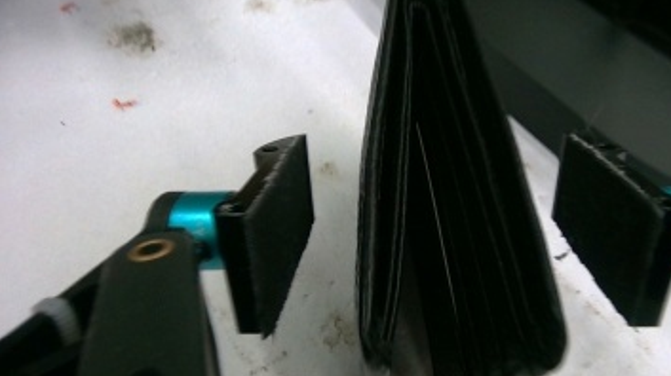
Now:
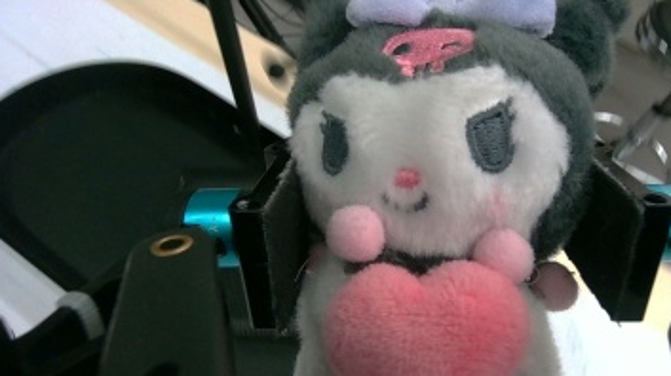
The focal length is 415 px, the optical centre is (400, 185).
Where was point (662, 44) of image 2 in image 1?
out of view
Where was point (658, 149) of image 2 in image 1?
out of view
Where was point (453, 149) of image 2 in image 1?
out of view
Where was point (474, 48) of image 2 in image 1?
out of view
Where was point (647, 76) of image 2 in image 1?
out of view
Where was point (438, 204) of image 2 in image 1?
out of view
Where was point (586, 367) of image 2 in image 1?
out of view
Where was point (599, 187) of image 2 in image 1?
on the gripper
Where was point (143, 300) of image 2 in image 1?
on the gripper
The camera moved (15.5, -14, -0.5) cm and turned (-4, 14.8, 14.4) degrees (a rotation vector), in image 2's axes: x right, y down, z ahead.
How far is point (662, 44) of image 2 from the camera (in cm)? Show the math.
In image 1: out of view, so can't triangulate
Depth by eye ≈ 78.4 cm
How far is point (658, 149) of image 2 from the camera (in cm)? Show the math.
In image 1: out of view, so can't triangulate
Depth by eye ≈ 125.0 cm
